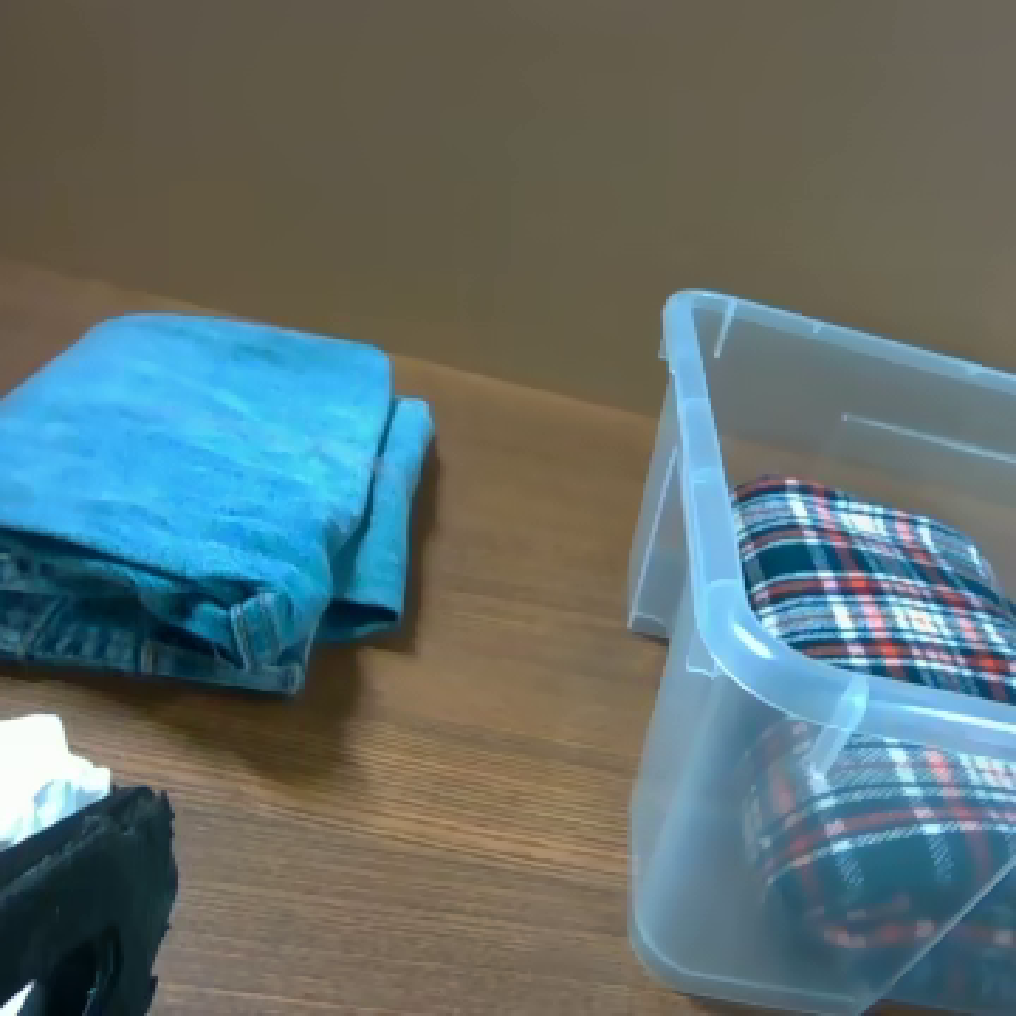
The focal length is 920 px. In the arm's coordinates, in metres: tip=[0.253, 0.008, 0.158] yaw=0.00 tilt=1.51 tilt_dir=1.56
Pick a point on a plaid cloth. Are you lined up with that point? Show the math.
Plaid cloth: pixel (887, 833)
Where the gripper would land if lowered straight down: below the image
Gap right in the image ≈ 0.091 m
Gap up in the image ≈ 0.092 m
Image right, in the arm's axes = (cos(yaw), sin(yaw)) = (cos(0.00), sin(0.00)) = (1.000, 0.000)
Image up, in the arm's axes = (-sin(yaw), cos(yaw)) = (0.000, 1.000)
Move = gap right · image right + gap up · image up = 0.091 · (1.000, 0.000) + 0.092 · (0.000, 1.000) = (0.091, 0.092) m
New position = tip + move = (0.253, 0.008) + (0.091, 0.092) = (0.344, 0.100) m
Length of the move = √(0.091² + 0.092²) = 0.129 m
Lined up (within 0.02 m)? 0.129 ≥ 0.02, so no
